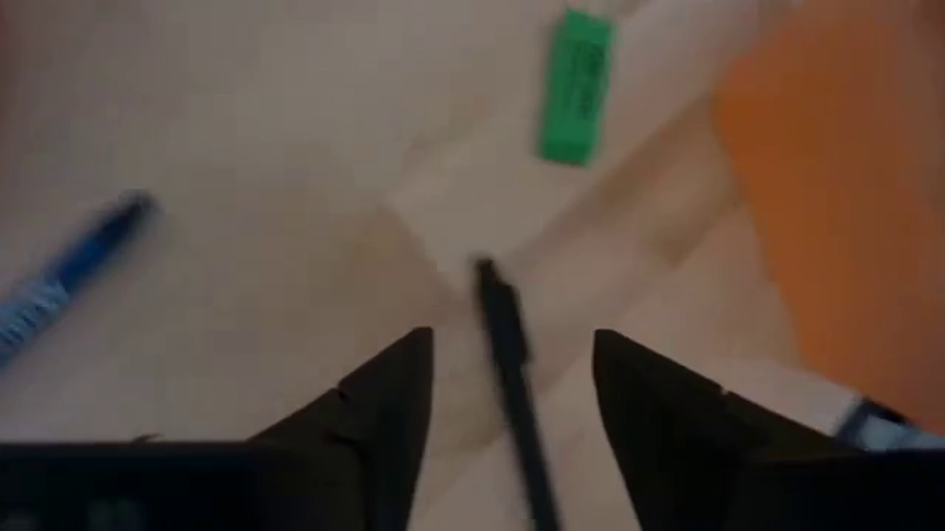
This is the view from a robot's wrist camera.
Q1. If the black pen seen at (496, 294) and the blue pen seen at (45, 294) are sorted by x with reverse=False, which ends up last, the blue pen seen at (45, 294) or the black pen seen at (496, 294)?
A1. The black pen

Q2. Looking from the camera, on which side of the blue pen seen at (45, 294) would you find the black pen seen at (496, 294), right or left?
A2. Right

